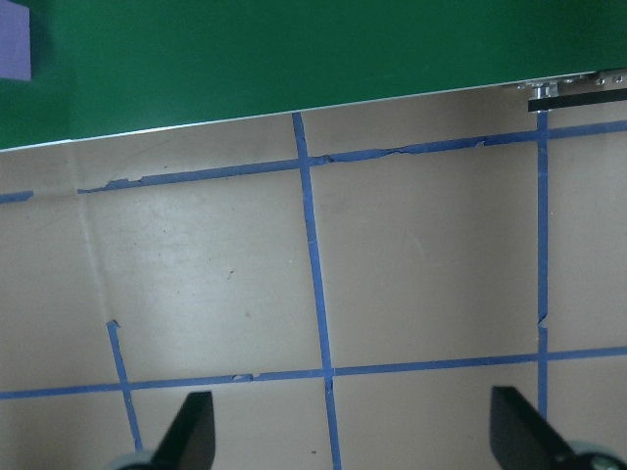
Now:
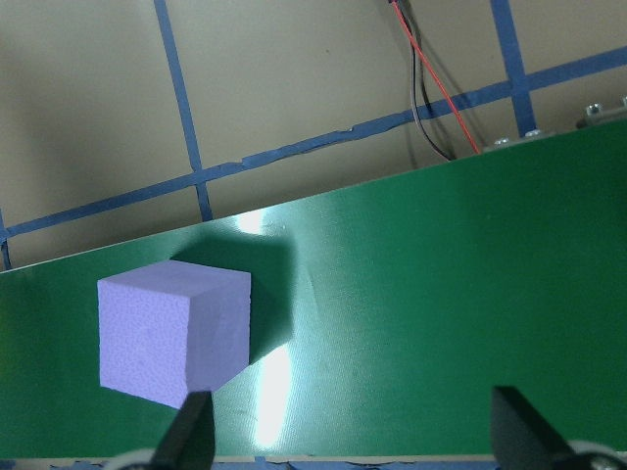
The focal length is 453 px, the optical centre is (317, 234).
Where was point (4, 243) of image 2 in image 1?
out of view
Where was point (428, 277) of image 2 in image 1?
out of view
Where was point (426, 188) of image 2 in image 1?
out of view
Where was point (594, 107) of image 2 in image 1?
out of view
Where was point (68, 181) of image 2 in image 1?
out of view
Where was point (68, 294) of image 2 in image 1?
out of view
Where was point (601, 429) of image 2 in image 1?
[574, 63]
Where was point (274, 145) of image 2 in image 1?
out of view
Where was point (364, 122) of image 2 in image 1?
out of view
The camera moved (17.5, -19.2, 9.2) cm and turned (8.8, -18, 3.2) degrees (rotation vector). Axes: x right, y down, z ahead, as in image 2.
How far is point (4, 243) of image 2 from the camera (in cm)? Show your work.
Same point in image 1: out of view, so can't triangulate
Estimated depth ≈ 45.1 cm
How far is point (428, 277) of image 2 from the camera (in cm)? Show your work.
Same point in image 1: out of view, so can't triangulate
Estimated depth ≈ 23.4 cm
